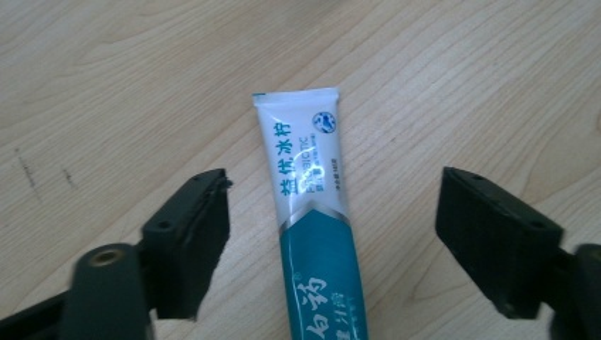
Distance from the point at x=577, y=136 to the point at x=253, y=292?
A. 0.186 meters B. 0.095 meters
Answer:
A
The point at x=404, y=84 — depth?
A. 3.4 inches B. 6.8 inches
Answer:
B
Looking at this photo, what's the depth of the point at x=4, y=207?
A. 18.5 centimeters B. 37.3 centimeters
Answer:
A
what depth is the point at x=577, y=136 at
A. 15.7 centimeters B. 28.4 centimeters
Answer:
A
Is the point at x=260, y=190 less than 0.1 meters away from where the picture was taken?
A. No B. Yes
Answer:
A
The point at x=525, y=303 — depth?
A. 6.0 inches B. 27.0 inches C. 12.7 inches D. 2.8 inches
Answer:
D
